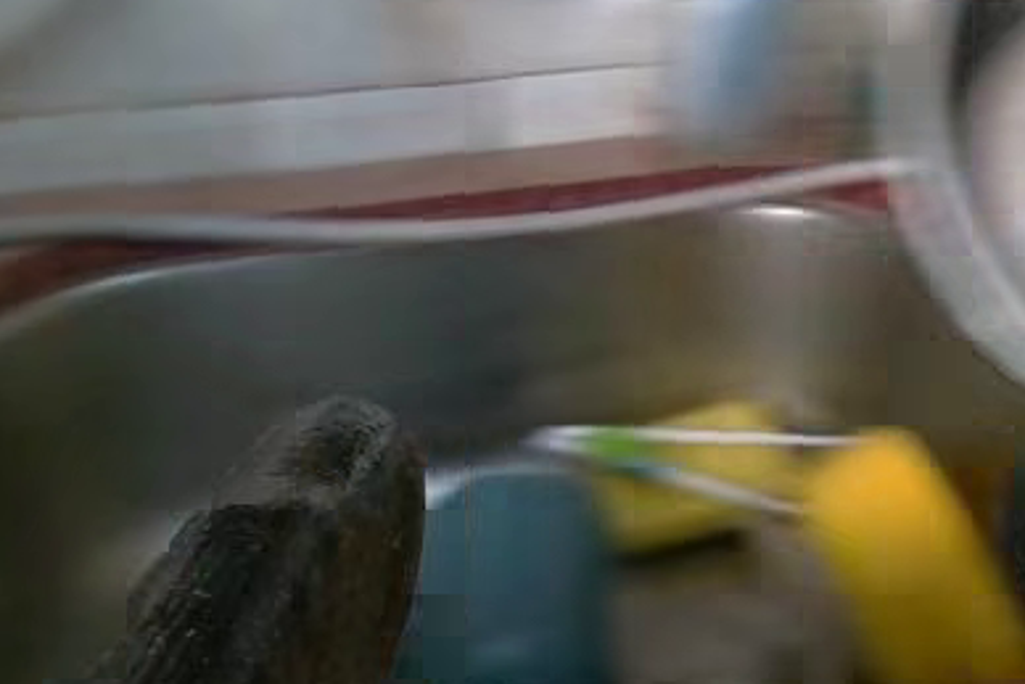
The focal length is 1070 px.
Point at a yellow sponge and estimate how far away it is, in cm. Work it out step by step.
Position in the image: (941, 627)
Opposite edges: (851, 603), (981, 538)
Size in pixels = √((981 − 851)² + (603 − 538)²) = 145 px
True size ≈ 5.1 cm
Distance = focal length × true size / size in pixels = 1070 × 5.1 / 145 = 37.6 cm
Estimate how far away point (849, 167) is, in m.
0.498
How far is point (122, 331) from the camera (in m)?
0.457
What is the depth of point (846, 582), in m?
0.381
